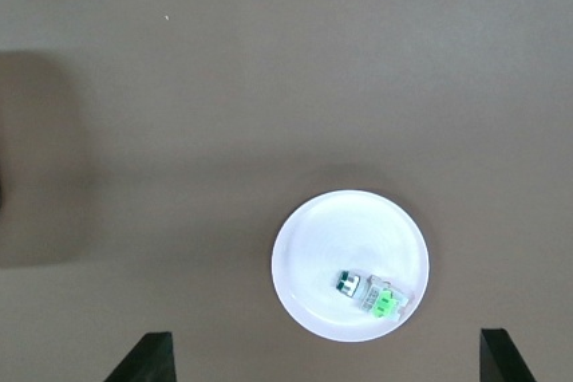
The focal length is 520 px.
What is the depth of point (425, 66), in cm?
58.9
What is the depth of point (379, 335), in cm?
61.3
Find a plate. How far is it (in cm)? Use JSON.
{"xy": [351, 229], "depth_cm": 60.5}
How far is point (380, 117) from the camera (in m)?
0.60
